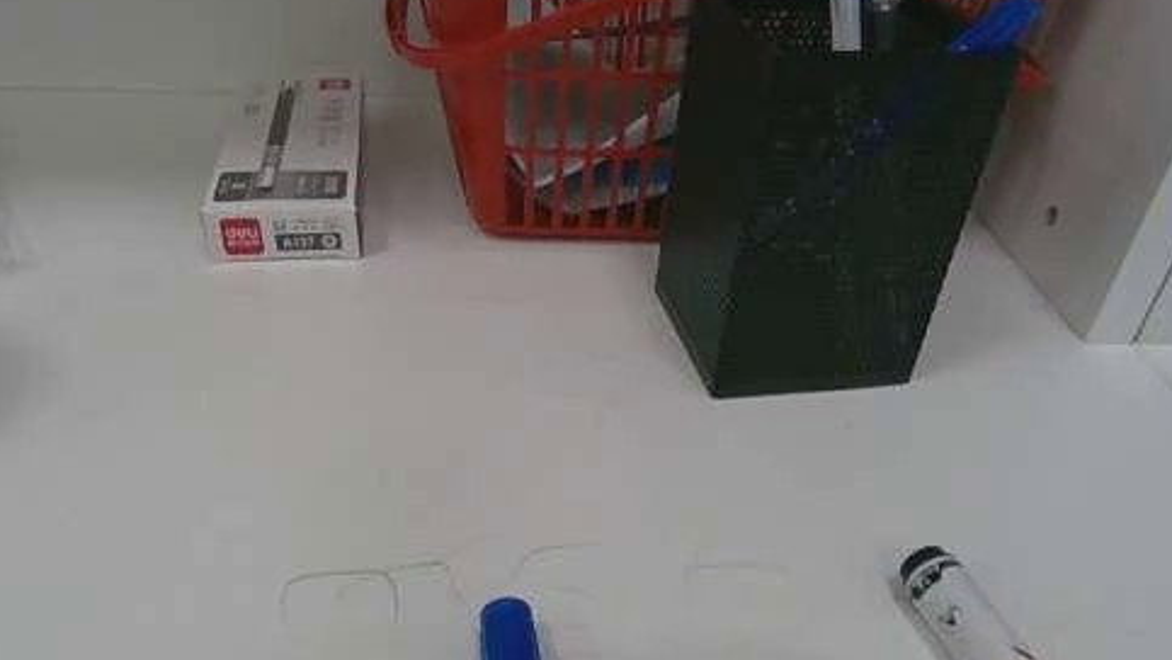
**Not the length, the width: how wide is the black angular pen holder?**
4 in

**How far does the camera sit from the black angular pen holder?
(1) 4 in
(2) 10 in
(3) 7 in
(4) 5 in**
2

